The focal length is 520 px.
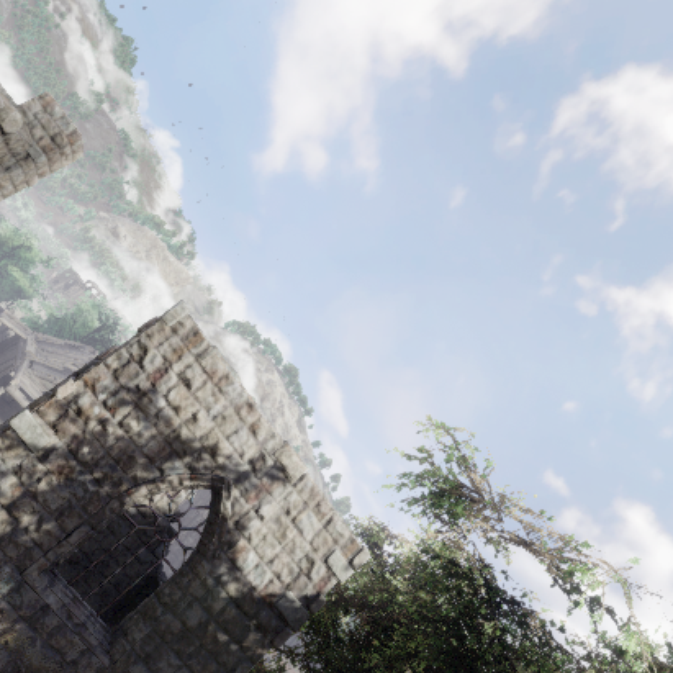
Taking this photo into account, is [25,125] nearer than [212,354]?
No

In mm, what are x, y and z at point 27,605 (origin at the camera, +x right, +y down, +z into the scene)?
(-4841, 4196, 7609)

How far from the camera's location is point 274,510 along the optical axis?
941cm

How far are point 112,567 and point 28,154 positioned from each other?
10635mm

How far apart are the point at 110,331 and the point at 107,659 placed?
48.2m

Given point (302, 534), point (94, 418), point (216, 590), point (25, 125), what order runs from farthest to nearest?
1. point (25, 125)
2. point (302, 534)
3. point (216, 590)
4. point (94, 418)

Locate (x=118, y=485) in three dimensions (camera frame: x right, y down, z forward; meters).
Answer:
(-3.63, 2.48, 8.28)

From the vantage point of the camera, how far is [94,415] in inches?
322

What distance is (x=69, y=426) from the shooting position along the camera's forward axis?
26.3 feet

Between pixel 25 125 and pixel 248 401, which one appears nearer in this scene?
pixel 248 401

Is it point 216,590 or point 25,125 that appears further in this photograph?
point 25,125

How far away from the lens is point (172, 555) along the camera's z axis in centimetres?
4583

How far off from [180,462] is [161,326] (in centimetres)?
236

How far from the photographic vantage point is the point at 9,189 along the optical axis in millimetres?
12602

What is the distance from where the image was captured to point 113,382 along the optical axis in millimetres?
8331

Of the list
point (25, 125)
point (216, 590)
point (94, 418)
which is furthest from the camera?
point (25, 125)

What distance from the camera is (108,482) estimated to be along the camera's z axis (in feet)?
26.9

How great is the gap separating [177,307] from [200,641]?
5797 mm

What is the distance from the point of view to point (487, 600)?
684cm

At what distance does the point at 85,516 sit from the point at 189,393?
101 inches

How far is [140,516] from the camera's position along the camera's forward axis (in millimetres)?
13514

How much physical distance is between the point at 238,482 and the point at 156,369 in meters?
2.48

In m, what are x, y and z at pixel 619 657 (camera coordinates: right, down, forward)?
(3.70, 4.27, 7.17)
